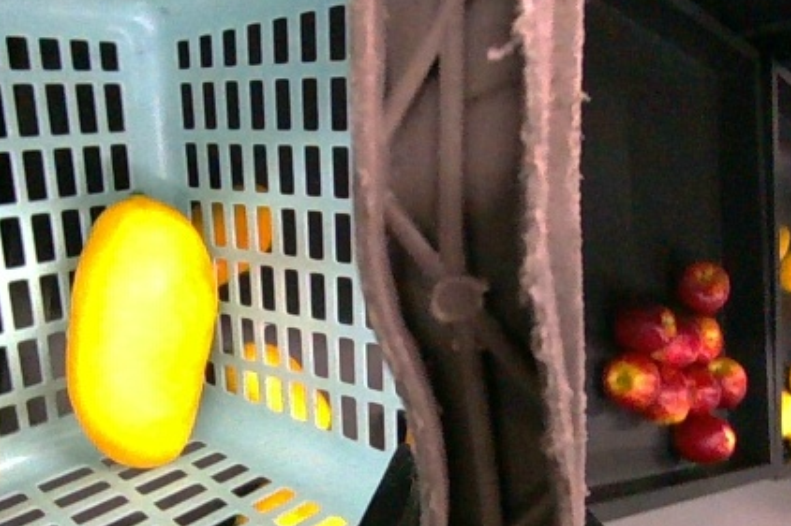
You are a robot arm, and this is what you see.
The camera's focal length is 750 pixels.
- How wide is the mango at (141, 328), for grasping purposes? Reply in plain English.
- Just about 2.3 inches.
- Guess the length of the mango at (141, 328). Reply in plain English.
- close to 4.3 inches
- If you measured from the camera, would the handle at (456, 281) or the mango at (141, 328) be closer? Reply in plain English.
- The handle is in front.
